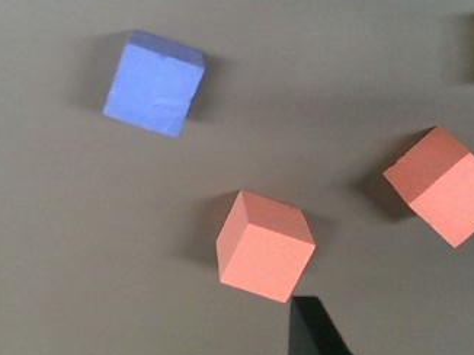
In the camera's view, would moving the gripper a little to the right bring it sideways nearer to the orange cube at 266,243?

yes

Which way, left or right, is the wrong direction to pan the camera to centre the blue block at 160,72?

right

Going left to right through the image, is the orange cube at 266,243 the first of the blue block at 160,72 and the orange cube at 266,243 you would count?

no

